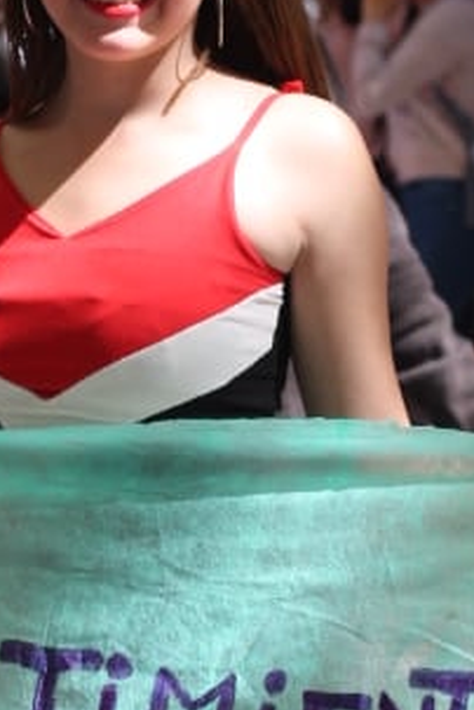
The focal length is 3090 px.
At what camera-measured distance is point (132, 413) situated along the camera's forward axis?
10.2 feet

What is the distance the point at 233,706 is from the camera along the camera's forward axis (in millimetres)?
3015

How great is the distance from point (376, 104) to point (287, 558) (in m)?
7.54

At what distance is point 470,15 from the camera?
1022cm

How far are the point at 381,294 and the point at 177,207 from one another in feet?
0.79

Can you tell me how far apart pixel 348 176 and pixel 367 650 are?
50cm

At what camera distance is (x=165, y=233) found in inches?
122

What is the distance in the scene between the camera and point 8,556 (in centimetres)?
314

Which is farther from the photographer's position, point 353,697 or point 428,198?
point 428,198

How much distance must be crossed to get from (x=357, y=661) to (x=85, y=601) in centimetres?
31

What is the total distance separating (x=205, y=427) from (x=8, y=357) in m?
0.23

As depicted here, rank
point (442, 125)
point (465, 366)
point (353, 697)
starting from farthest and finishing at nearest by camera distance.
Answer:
point (442, 125) → point (465, 366) → point (353, 697)

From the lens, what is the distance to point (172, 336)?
10.1 ft

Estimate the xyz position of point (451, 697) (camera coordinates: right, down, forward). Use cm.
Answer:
(20, 32, 292)

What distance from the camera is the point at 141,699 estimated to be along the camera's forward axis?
120 inches

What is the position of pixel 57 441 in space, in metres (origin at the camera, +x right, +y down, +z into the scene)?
(-0.18, 0.09, 3.09)

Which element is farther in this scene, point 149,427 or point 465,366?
point 465,366

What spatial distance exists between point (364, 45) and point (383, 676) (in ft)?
25.1

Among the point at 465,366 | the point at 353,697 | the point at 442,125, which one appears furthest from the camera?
the point at 442,125

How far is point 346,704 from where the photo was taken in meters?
2.96

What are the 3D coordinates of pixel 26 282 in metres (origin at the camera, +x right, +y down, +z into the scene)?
(-0.21, -0.07, 3.12)

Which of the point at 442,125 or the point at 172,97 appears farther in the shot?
the point at 442,125

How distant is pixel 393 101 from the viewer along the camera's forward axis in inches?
410
